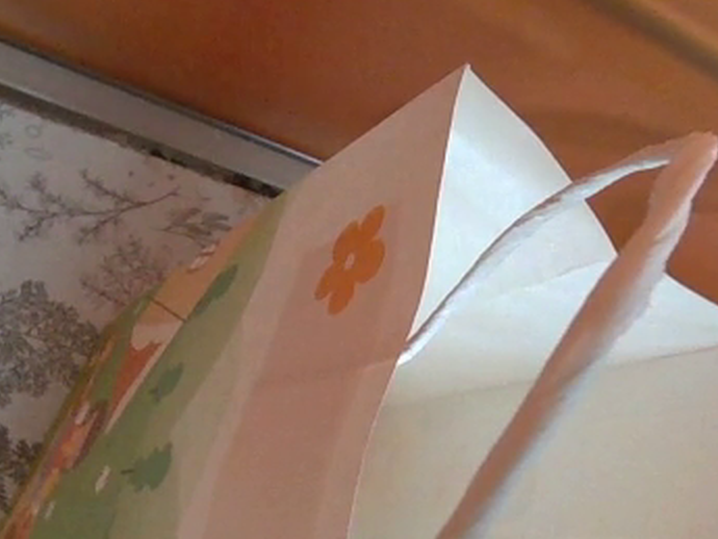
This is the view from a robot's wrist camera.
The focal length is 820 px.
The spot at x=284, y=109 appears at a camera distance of 45.0 cm.
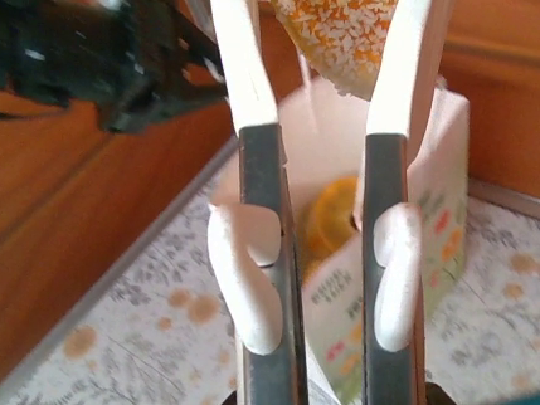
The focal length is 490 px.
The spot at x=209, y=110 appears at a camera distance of 83.4 cm.
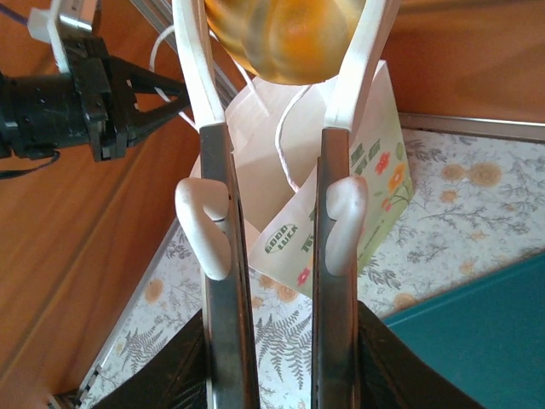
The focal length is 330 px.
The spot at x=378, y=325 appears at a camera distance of 7.9 cm.
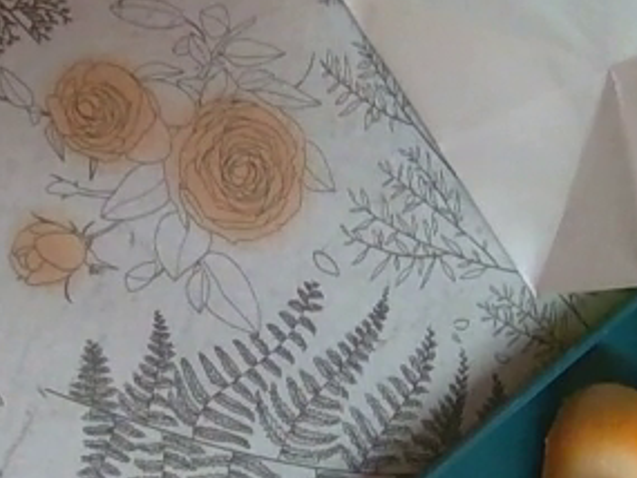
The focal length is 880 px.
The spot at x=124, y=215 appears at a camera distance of 22.3 cm.
